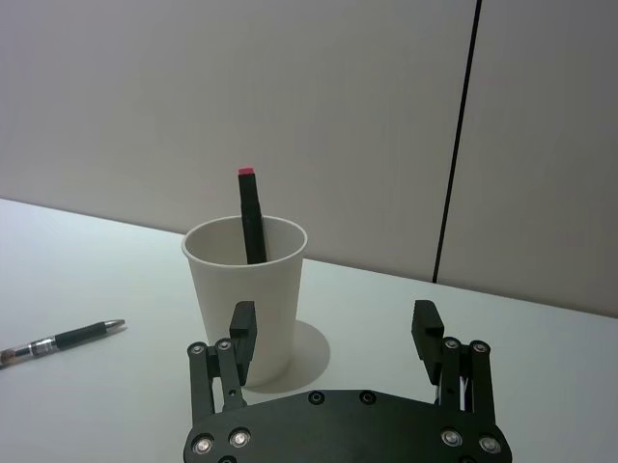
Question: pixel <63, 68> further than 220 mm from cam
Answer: yes

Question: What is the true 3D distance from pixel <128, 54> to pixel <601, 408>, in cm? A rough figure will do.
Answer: 60 cm

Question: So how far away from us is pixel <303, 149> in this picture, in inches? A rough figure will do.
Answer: 17 in

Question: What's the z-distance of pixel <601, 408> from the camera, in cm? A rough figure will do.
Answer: 28 cm

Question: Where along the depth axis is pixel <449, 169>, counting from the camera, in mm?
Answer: 392 mm

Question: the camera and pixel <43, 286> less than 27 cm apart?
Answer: no

